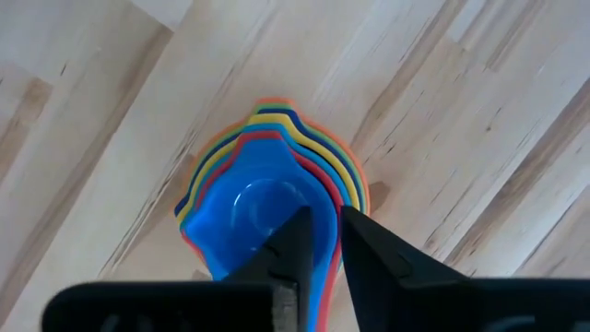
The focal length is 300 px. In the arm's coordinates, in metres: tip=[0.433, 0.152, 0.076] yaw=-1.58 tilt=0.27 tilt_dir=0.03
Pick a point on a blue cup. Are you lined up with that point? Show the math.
Blue cup: at (253, 207)
Spot straight below the gripper: (327, 213)
Gap right in the image ≈ -0.030 m
Gap up in the image ≈ 0.001 m
Image right, in the arm's axes = (cos(yaw), sin(yaw)) = (cos(-1.58), sin(-1.58)) = (-0.009, -1.000)
Image up, in the arm's axes = (-sin(yaw), cos(yaw)) = (1.000, -0.009)
Move = gap right · image right + gap up · image up = -0.030 · (-0.009, -1.000) + 0.001 · (1.000, -0.009) = (0.001, 0.030) m
Goal = tip + move = (0.433, 0.152) + (0.001, 0.030) = (0.434, 0.182) m
Distance to move = √(0.001² + 0.030²) = 0.030 m
Lined up (within 0.02 m)? 0.030 ≥ 0.02, so no
